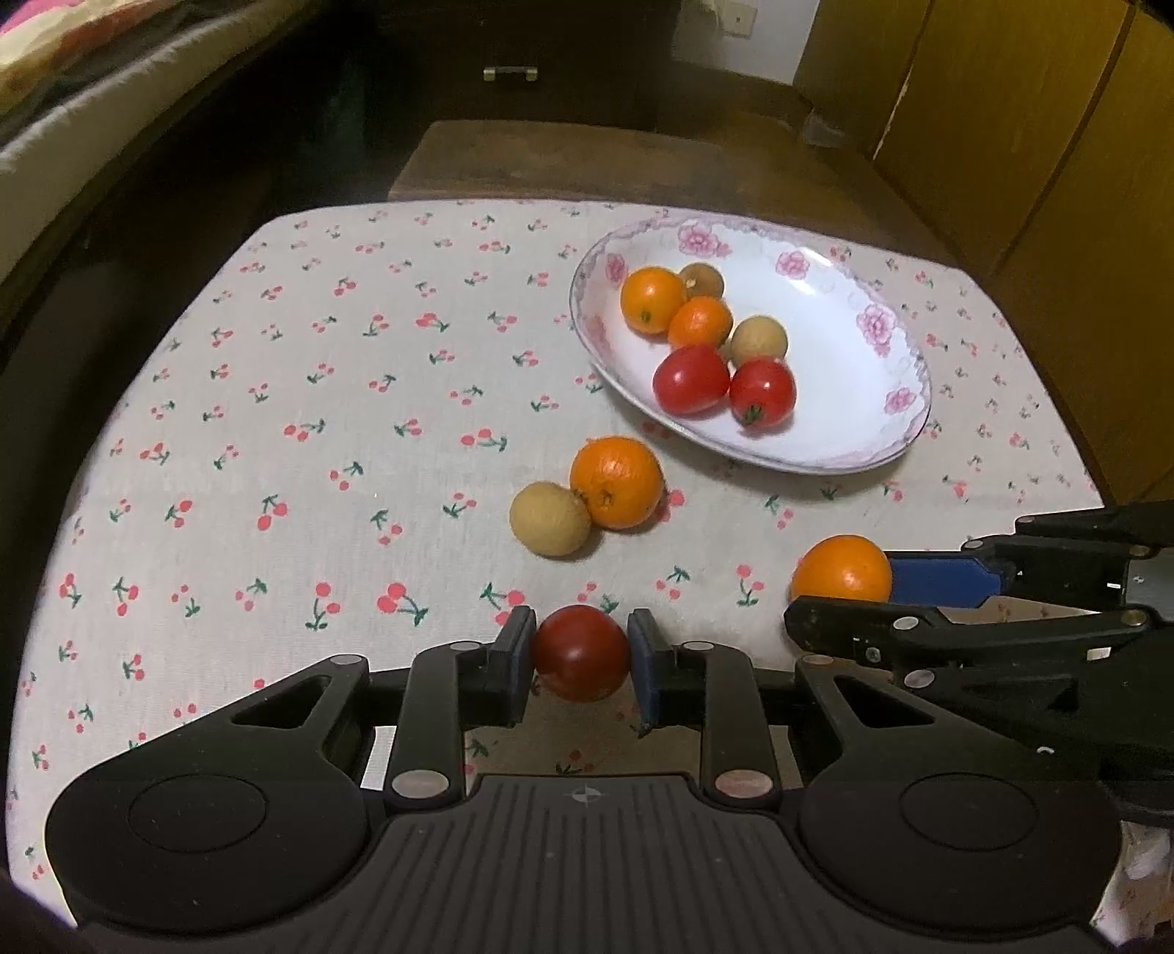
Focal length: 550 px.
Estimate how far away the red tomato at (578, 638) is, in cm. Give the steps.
Actual size ≈ 2.7 cm
Edges: (572, 605), (590, 701)
Size in the image = sqrt((590 - 572)^2 + (701 - 605)^2) = 98 px
Distance = focal length * actual size / size in the image = 550 * 2.7 / 98 = 15.2 cm
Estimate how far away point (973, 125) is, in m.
0.576
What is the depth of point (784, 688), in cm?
9.2
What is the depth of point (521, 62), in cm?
71.6
